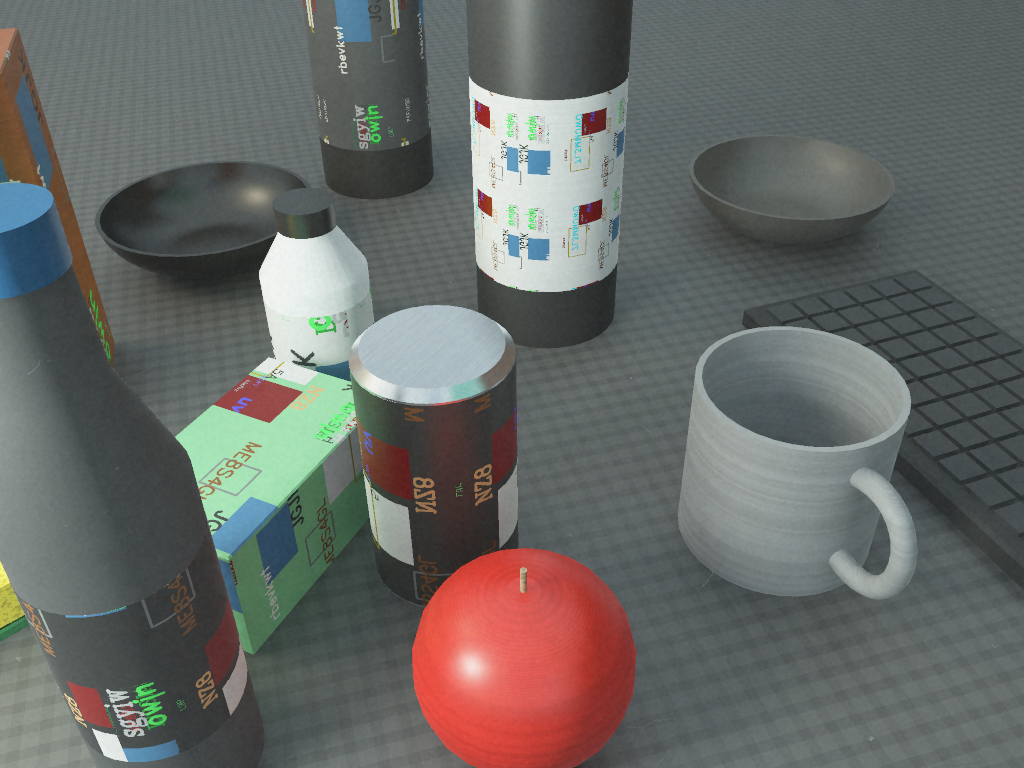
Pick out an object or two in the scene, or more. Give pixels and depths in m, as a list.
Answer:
- bottle [108,528]: 0.275 m
- mug [792,491]: 0.402 m

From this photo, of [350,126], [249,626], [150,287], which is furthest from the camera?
[350,126]

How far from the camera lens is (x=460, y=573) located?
36.1cm

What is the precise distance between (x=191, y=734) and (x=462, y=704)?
0.09 m

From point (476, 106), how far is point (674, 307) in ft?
0.62

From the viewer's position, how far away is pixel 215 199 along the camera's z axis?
2.407 feet

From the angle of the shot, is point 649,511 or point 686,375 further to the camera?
point 686,375

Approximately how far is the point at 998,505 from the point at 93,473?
0.40 m

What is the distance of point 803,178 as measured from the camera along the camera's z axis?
754 millimetres

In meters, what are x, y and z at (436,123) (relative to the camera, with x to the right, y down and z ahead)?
(-0.068, -0.236, 0.886)

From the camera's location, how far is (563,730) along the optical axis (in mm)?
329

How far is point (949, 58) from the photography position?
1.01 m

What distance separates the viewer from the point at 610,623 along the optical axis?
0.34 meters

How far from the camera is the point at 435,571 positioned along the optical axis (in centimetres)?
41.5

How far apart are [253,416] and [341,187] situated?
358 millimetres

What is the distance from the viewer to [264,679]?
15.98 inches

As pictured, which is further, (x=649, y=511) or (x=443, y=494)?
(x=649, y=511)

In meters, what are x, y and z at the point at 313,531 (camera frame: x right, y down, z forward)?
(-0.088, 0.065, 0.434)
